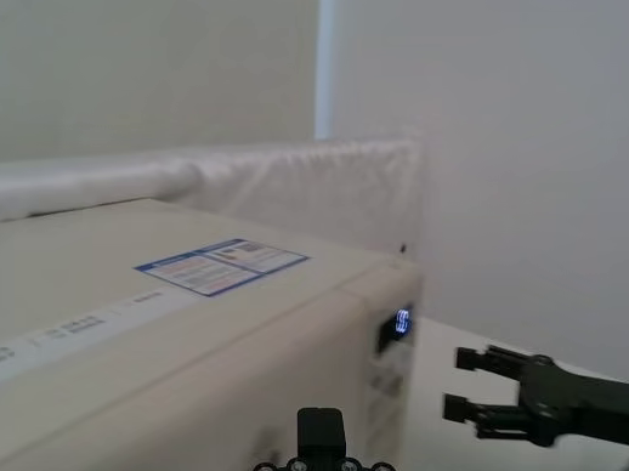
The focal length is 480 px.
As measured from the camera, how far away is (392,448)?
34.0cm

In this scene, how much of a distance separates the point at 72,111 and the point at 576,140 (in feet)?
2.41

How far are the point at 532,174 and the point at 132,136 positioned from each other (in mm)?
639

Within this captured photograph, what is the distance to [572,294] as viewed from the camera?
83.6 centimetres

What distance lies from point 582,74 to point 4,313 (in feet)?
2.74

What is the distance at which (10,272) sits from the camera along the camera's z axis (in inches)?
10.29

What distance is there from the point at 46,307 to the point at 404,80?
799 millimetres

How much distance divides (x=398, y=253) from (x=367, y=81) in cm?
32.9

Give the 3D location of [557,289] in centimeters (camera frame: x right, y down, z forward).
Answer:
(42.0, 9.4, 84.6)

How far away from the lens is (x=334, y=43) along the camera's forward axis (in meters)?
0.92

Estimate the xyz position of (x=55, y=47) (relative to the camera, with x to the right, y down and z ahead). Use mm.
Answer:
(-266, -193, 483)

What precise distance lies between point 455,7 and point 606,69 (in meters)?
0.26

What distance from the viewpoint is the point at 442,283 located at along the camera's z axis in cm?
94.2

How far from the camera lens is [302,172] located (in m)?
0.66

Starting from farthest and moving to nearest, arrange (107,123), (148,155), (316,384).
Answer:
(107,123), (148,155), (316,384)

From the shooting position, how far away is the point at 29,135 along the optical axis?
0.48 m

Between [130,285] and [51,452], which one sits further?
[130,285]

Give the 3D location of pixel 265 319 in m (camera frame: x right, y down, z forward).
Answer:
(-0.023, 0.040, 0.224)

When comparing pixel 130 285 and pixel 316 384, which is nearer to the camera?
pixel 316 384

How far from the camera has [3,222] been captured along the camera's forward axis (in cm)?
36.0

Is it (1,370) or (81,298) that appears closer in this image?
(1,370)

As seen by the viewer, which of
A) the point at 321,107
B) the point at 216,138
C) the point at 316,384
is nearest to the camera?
the point at 316,384

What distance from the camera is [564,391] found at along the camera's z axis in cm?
34.9
